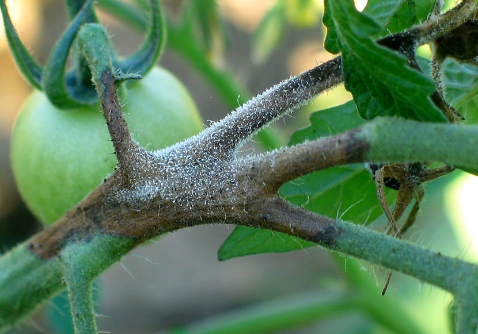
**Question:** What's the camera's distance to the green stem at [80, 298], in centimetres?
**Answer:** 17.1 centimetres.

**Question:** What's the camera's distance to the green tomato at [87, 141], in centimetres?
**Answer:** 21.0 centimetres.

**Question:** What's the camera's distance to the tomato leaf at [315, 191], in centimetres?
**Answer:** 20.0 centimetres.

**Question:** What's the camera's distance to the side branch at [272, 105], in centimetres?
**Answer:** 17.2 centimetres.

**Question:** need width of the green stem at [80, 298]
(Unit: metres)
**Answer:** 0.005 metres.

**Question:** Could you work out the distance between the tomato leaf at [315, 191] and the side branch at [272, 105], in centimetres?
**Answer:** 3.5 centimetres.

